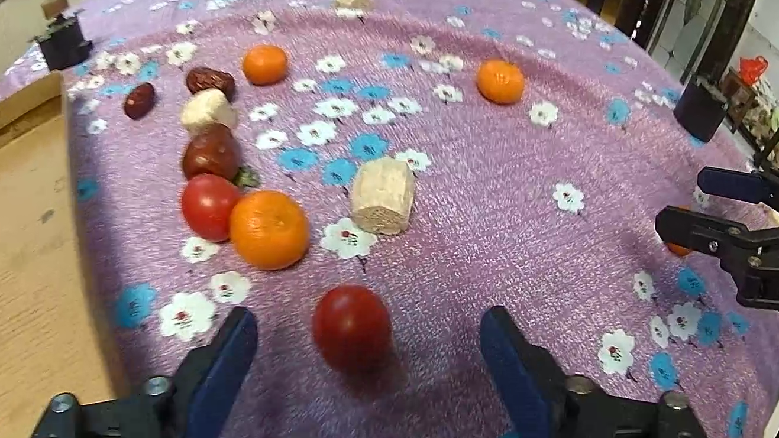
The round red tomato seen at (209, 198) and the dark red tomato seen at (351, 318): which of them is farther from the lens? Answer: the round red tomato
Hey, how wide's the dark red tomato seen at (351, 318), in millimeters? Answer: about 27 mm
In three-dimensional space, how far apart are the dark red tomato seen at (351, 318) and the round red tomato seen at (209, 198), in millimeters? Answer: about 82 mm
